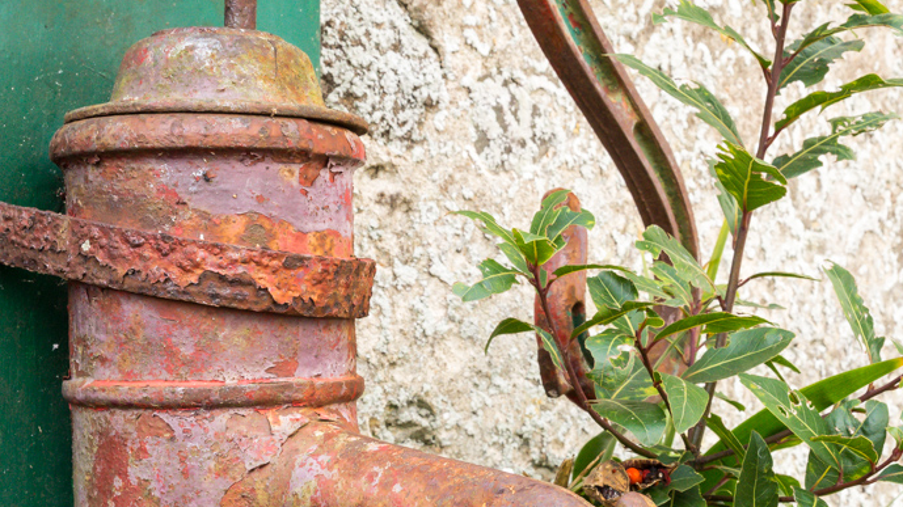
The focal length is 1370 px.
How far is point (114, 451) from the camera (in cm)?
76.9
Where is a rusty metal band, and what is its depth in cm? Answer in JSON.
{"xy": [129, 257], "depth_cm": 74.9}
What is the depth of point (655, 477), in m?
0.92
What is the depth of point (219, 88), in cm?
76.2
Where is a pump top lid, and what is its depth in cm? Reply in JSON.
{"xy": [218, 79], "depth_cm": 76.4}
